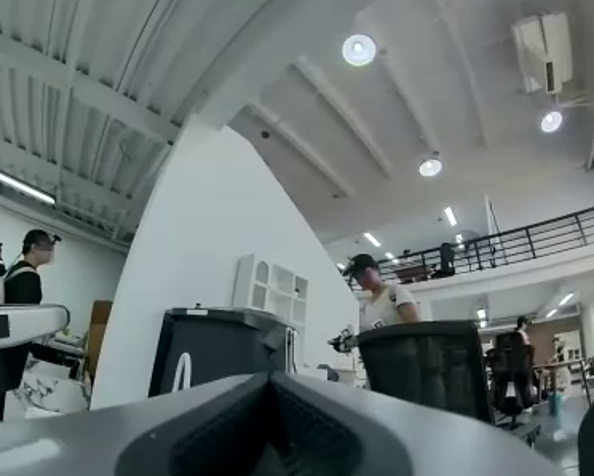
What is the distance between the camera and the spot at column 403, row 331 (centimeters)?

55.6 centimeters.

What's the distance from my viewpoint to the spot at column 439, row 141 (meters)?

5.484 meters.

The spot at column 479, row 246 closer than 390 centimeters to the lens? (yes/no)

No.

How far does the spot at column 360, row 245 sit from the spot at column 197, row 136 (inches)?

274.7 inches.

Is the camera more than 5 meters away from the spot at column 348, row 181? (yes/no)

Yes.

